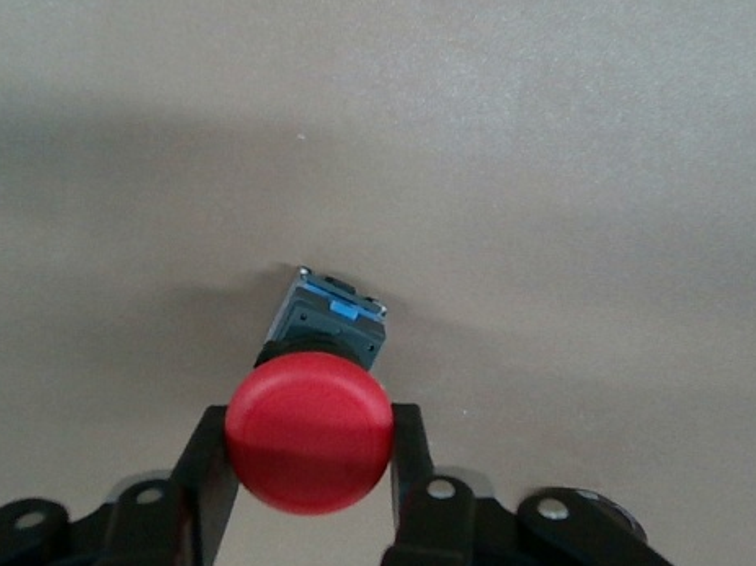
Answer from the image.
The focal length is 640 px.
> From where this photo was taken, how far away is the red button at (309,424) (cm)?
14.0 cm
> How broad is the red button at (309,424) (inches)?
1.5 in
